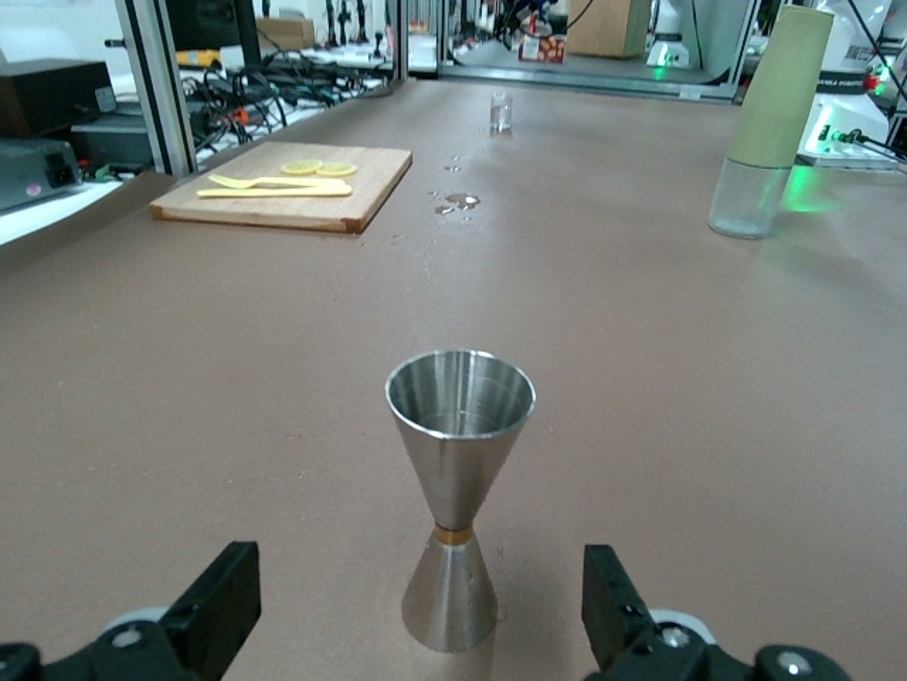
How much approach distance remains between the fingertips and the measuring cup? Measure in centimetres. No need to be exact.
About 2 cm along the axis.
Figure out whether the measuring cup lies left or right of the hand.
Right, judging by the image.
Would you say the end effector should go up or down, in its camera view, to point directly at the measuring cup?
Go up to aim at the measuring cup.
